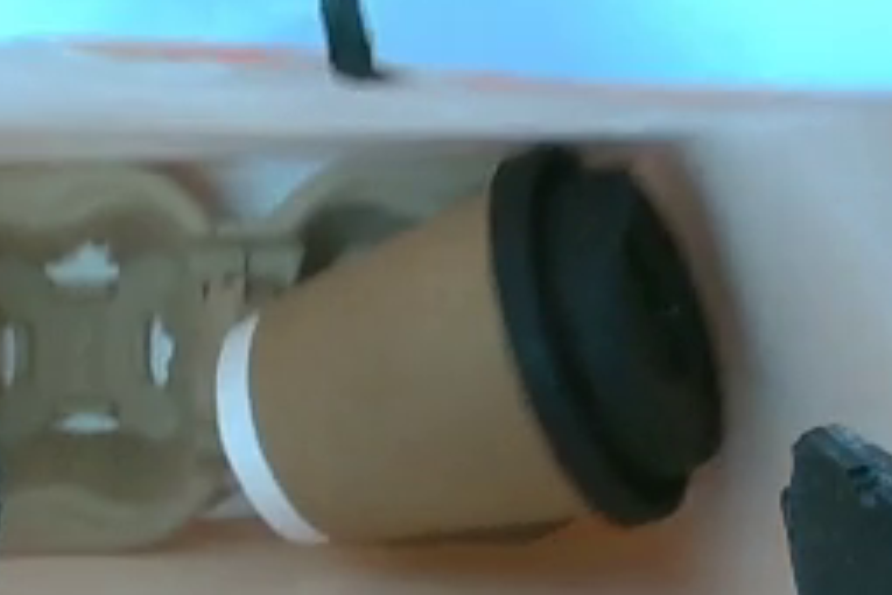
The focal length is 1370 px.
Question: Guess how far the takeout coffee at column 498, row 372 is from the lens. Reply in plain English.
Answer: The camera sees the takeout coffee at column 498, row 372 at a depth of 295 millimeters.

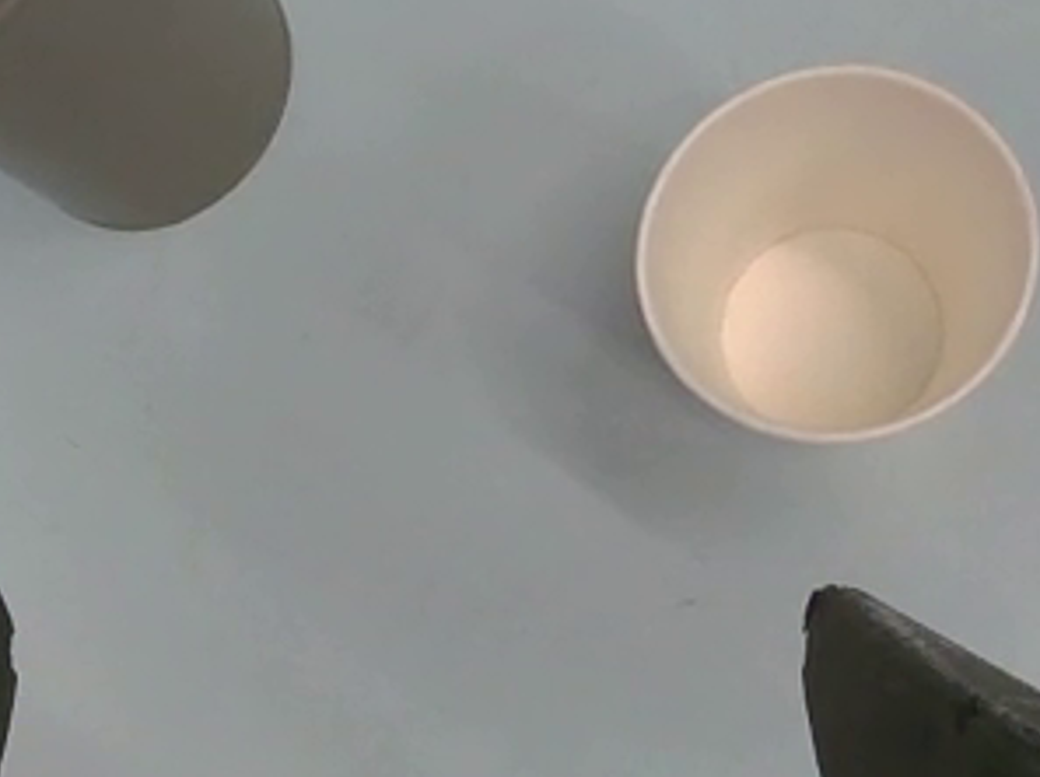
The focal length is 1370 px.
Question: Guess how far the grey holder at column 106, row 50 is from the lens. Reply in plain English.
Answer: The camera sees the grey holder at column 106, row 50 at a depth of 364 millimeters.

